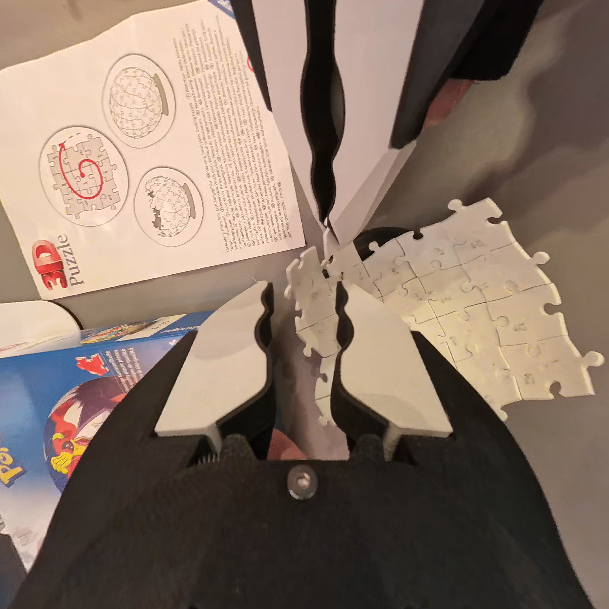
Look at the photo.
Straight-line distance, the leaflet at pixel (148, 158) to the point at (542, 46): 23.8 centimetres.
Seen from the camera, the box at pixel (82, 379) lies at a depth of 14.9 centimetres.
From the viewpoint, the point at (69, 466) is farther than the puzzle sheet at pixel (478, 306) by approximately 2.2 centimetres.
From the lens, the point at (542, 46) is about 13.8 centimetres away.
The distance from the camera to the table at pixel (560, 148) is 14.7 centimetres.
Going straight from the table at pixel (560, 148) to the box at pixel (82, 379) covers 30.7 centimetres.
Seen from the camera, the leaflet at pixel (148, 158) lies at a depth of 16.9 centimetres.
The point at (245, 377) appears at a camera distance of 7.5 centimetres.
